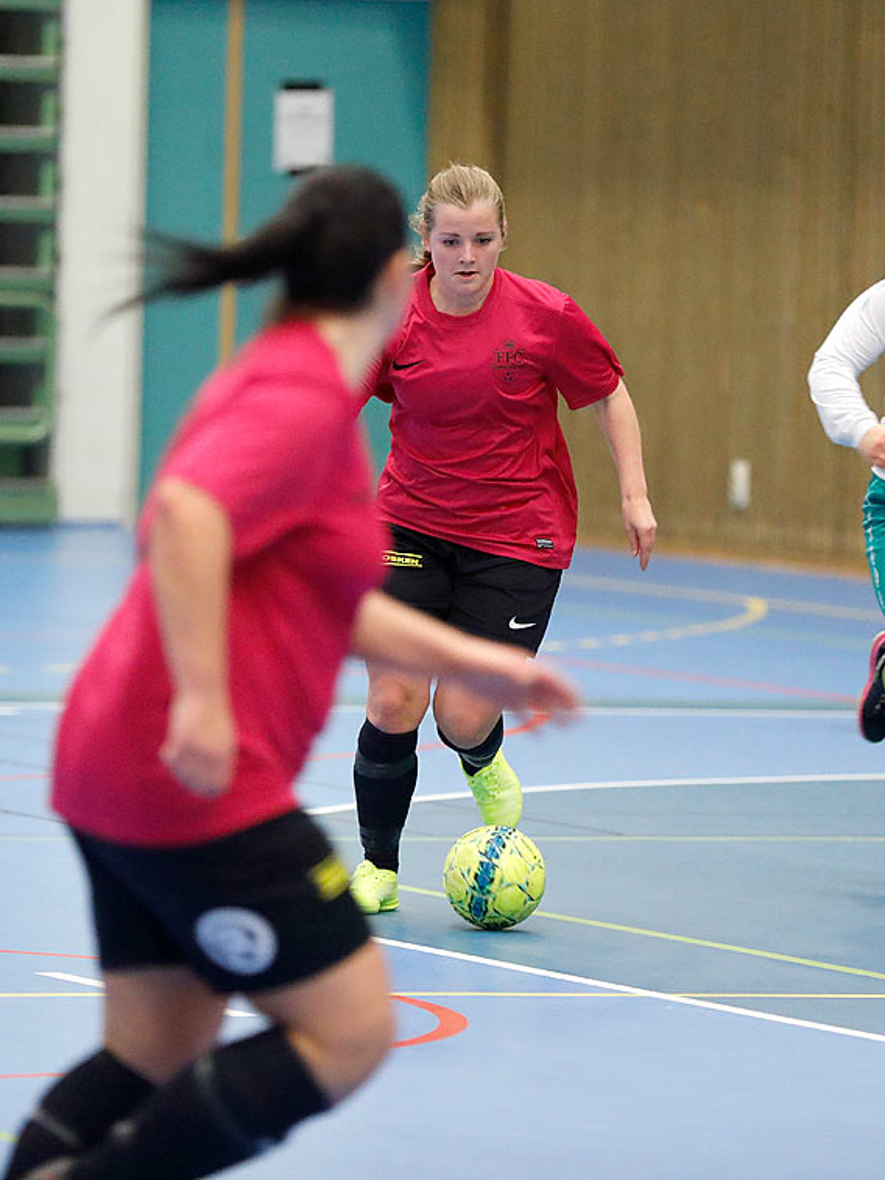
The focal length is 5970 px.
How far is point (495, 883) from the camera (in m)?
14.666
